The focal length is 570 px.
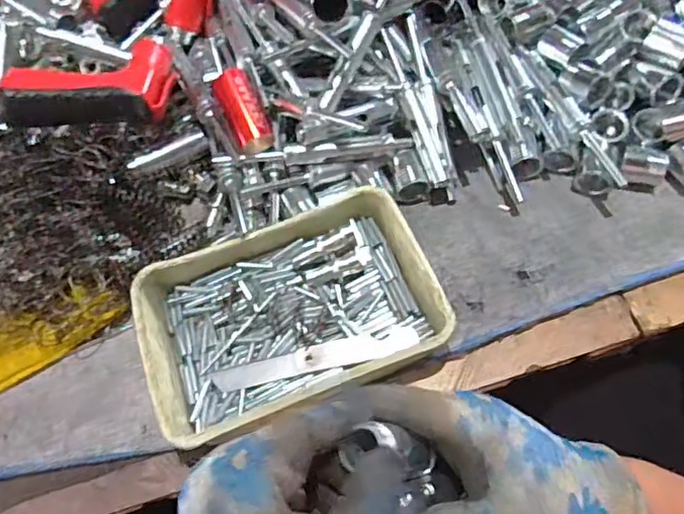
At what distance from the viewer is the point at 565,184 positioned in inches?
18.49

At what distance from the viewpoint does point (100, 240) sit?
1.502 feet

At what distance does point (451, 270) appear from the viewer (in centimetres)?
44.1

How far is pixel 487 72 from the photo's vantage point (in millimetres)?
476

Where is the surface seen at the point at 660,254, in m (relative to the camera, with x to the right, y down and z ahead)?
(0.245, -0.002, 0.440)

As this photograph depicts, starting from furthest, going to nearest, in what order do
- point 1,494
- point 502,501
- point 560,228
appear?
point 560,228 → point 1,494 → point 502,501

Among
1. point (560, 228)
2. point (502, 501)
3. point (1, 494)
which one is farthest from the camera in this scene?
point (560, 228)

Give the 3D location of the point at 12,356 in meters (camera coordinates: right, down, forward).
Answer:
(-0.249, 0.075, 0.431)

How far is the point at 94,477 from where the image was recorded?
386mm

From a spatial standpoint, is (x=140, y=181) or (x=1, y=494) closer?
(x=1, y=494)

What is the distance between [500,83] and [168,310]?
0.322 meters

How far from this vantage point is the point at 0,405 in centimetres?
41.6

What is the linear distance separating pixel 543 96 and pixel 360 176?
6.52 inches

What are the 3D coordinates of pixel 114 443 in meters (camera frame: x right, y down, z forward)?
(-0.157, 0.129, 0.396)

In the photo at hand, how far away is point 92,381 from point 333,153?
0.820 feet

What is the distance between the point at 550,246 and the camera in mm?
445

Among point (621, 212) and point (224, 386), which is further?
point (621, 212)

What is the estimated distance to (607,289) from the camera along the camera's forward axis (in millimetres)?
422

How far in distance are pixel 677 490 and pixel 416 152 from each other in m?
0.288

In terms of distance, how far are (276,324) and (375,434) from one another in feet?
0.600

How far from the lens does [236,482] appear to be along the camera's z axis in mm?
222

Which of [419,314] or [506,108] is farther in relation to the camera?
[506,108]

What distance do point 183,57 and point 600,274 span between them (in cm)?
38.5
